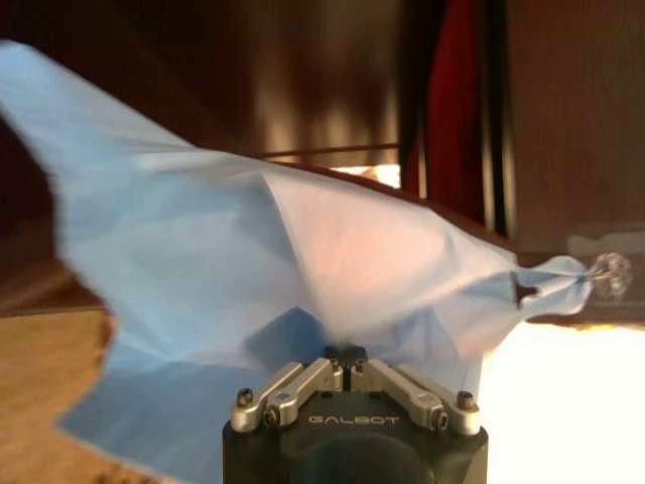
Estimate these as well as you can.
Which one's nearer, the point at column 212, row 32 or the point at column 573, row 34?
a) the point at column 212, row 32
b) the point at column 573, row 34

b

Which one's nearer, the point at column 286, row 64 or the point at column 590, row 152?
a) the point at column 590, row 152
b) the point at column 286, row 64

a

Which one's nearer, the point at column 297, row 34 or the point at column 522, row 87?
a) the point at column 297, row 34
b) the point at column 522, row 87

b

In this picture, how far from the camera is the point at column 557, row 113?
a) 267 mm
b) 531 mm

a

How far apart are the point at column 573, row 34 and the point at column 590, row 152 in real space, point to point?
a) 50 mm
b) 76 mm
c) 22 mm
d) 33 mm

b

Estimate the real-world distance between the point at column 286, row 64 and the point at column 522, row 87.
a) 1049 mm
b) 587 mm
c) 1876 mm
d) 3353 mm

b

